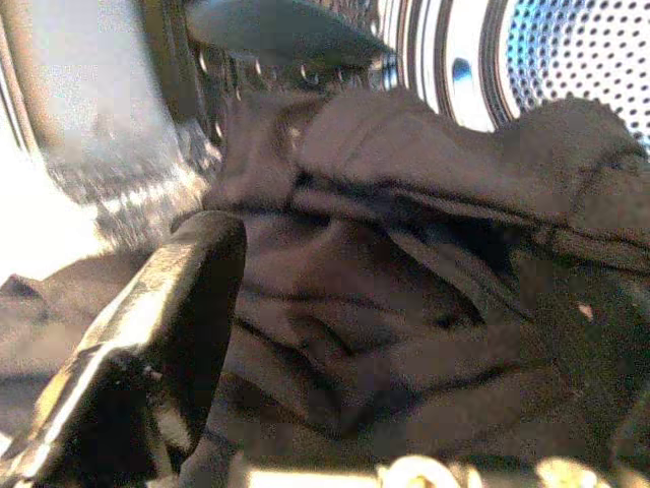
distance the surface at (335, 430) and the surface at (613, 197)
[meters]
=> 0.077 meters
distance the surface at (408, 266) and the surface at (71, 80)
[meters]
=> 0.204 meters
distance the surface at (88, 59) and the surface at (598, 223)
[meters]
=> 0.249 meters
